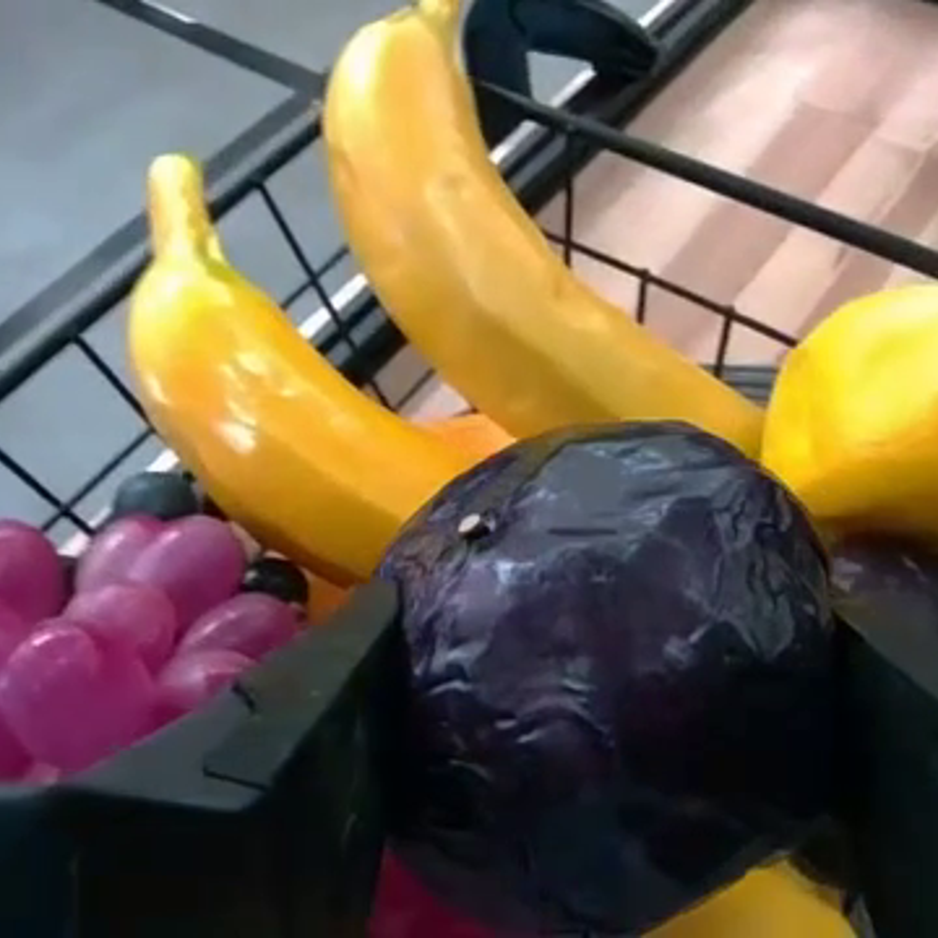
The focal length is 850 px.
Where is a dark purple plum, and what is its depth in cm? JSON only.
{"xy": [613, 663], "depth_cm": 8.1}
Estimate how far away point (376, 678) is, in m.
0.08
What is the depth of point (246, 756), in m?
0.06
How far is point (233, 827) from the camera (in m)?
0.05
